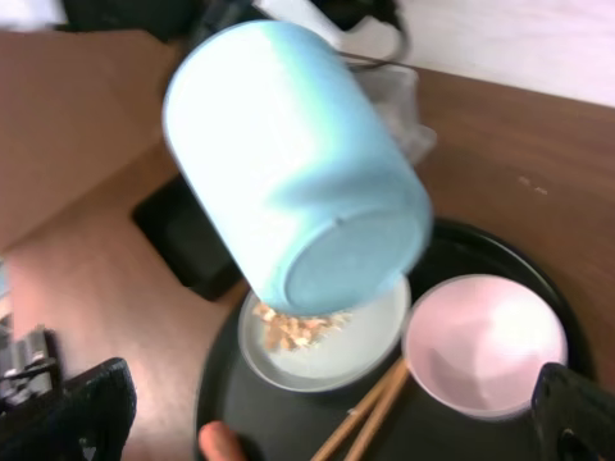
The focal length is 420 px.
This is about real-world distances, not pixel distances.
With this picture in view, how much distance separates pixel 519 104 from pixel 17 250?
93.7 centimetres

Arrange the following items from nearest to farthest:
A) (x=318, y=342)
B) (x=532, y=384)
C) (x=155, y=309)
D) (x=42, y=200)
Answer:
1. (x=532, y=384)
2. (x=318, y=342)
3. (x=155, y=309)
4. (x=42, y=200)

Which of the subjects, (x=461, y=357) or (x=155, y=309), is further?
(x=155, y=309)

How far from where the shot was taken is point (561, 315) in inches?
13.80

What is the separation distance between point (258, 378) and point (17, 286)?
0.557m

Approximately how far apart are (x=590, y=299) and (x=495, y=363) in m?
0.107

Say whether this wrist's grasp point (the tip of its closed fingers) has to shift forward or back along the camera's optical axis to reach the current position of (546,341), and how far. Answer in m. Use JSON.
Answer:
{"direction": "forward", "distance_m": 0.225}

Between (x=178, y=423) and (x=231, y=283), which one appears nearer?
(x=178, y=423)

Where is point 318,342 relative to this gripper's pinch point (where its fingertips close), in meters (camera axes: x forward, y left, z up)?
(0.336, -0.007, -0.081)

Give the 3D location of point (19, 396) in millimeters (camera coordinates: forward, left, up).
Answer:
(513, 345, -199)

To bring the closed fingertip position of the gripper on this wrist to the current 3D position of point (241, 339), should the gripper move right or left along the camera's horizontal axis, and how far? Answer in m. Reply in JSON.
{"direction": "left", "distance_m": 0.076}

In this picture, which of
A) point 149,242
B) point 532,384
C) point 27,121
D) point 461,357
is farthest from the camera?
point 27,121

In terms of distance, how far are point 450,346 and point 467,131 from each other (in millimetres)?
335

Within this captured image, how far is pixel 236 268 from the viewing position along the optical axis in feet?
1.809

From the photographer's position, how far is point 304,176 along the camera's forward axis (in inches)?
5.04

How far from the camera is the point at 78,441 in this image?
78mm

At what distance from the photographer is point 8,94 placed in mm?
721

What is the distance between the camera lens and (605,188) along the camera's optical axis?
43.1 centimetres

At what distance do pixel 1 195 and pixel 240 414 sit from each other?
0.672 metres

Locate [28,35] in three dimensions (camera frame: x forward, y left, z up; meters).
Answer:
(0.704, 0.459, 0.323)

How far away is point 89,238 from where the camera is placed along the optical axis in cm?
76.7

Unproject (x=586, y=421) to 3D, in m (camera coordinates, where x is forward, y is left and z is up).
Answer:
(0.073, -0.051, -0.035)

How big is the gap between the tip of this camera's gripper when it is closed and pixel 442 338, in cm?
31.0

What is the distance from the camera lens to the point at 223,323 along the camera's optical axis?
480 millimetres

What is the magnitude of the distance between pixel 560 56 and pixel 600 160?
160mm

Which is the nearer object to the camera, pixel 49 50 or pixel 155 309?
pixel 155 309

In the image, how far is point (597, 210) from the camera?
0.417 meters
